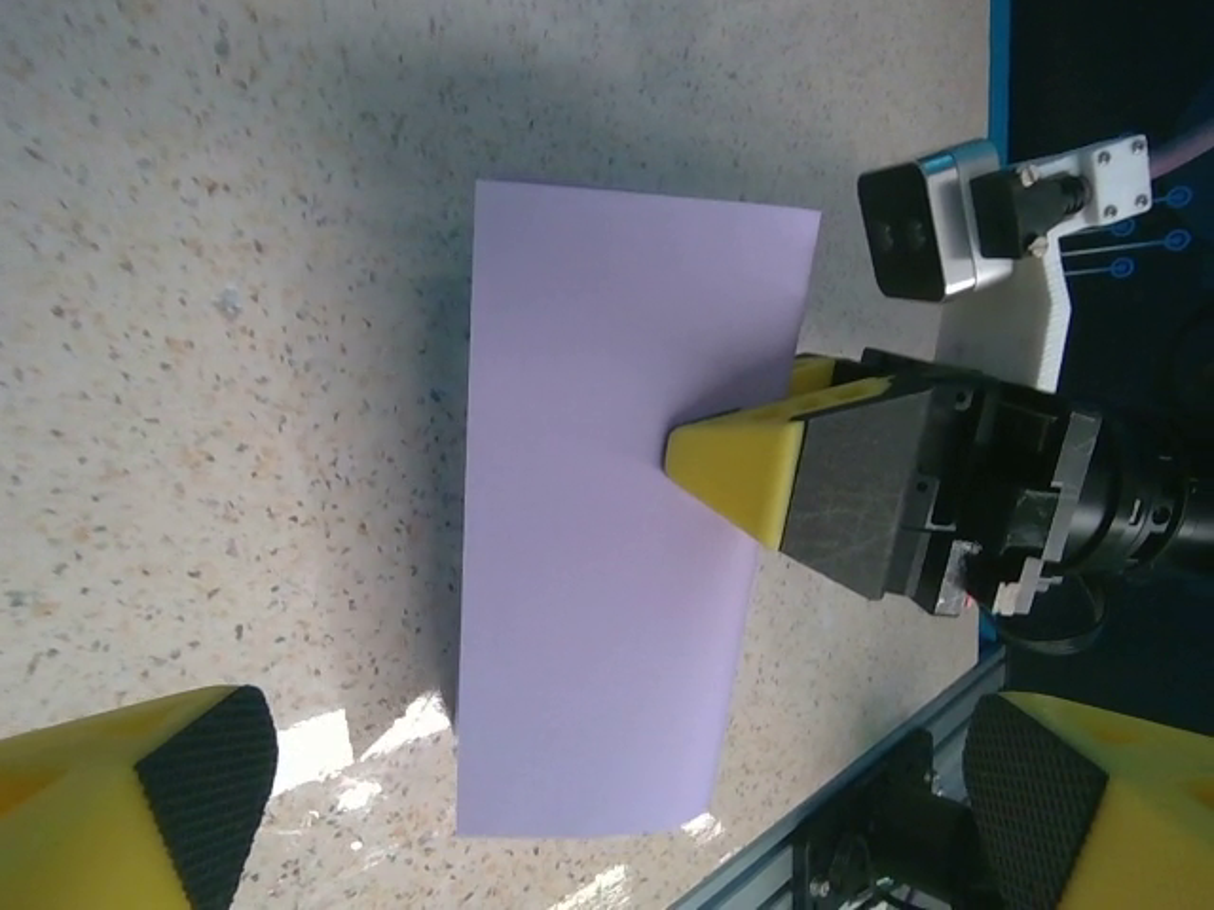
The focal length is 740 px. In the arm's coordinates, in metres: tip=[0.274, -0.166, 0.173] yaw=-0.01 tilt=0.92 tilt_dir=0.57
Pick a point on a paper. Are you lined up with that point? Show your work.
Paper: pixel (598, 586)
Going straight down, the gripper lands at: (189, 567)
Error right in the image ≈ 0.088 m
Error up in the image ≈ -0.008 m
Image right, in the arm's axes = (cos(yaw), sin(yaw)) = (cos(-0.01), sin(-0.01)) = (1.000, -0.010)
Image up, in the arm's axes = (-sin(yaw), cos(yaw)) = (0.010, 1.000)
Move = error right × image right + error up × image up = 0.088 × (1.000, -0.010) + (-0.008) × (0.010, 1.000) = (0.088, -0.009) m
New position = tip + move = (0.274, -0.166) + (0.088, -0.009) = (0.362, -0.175) m
Distance to move = √(0.088² + (-0.009)²) = 0.088 m
Lined up (within 0.02 m)? 0.088 ≥ 0.02, so no
